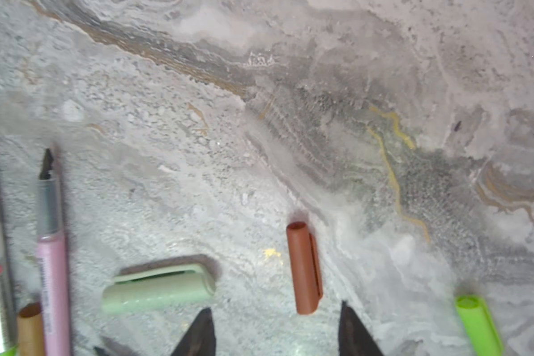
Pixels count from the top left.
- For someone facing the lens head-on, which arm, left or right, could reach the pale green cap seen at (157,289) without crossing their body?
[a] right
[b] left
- [a]
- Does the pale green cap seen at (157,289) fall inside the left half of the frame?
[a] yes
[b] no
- [a]
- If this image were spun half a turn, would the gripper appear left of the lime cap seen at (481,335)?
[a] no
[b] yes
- [a]
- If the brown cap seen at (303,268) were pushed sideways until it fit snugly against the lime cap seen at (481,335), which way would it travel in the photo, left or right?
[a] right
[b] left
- [a]
